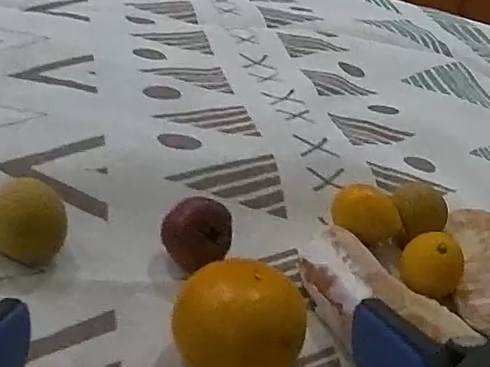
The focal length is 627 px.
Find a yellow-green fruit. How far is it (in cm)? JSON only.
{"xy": [27, 221], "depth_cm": 19.3}
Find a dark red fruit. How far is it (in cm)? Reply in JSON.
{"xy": [195, 230], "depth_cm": 20.6}
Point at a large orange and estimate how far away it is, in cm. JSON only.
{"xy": [239, 321], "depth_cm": 16.1}
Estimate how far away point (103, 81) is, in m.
0.301
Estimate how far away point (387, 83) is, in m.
0.371
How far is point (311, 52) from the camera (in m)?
0.378
